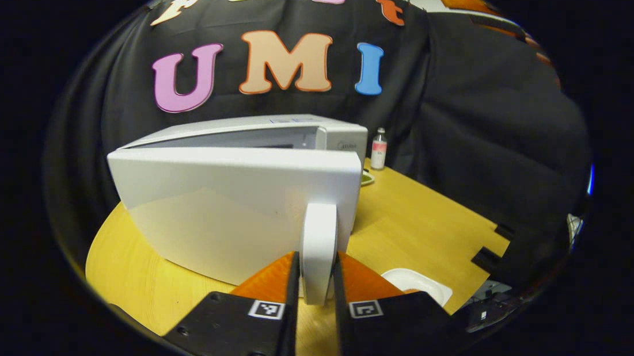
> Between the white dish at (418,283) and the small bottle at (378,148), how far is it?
Best guess: 567 millimeters.
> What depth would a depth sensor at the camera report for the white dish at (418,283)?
Around 218 millimeters.
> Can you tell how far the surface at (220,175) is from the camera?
121 millimeters or so.
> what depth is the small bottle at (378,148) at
Somewhere near 677 millimeters.
